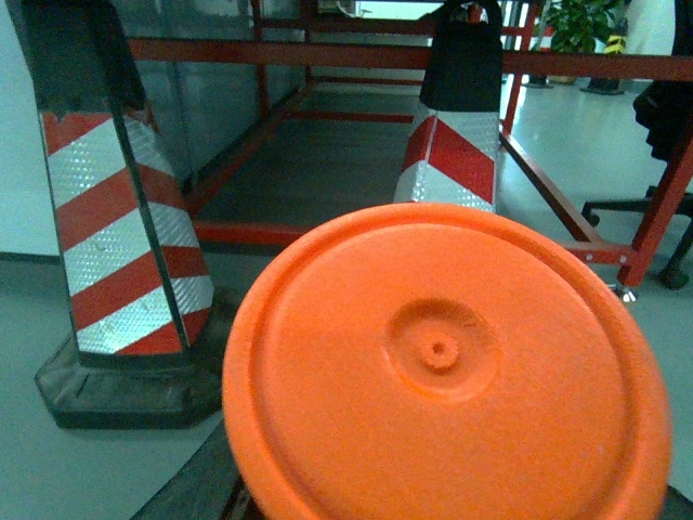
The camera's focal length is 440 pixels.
From the viewpoint of this photo, the spot at (525, 317) is 0.063 m away.
The vector from the spot at (494, 80) to the orange disc at (444, 369) has a length of 0.661 m.
The depth of the spot at (494, 80) minus the depth of the spot at (611, 335) comes out to 0.566 m.
The camera sees the orange disc at (444, 369) at a depth of 0.064 m.
The spot at (113, 196) and the spot at (637, 249) differ in depth, and the closer of them is the spot at (113, 196).
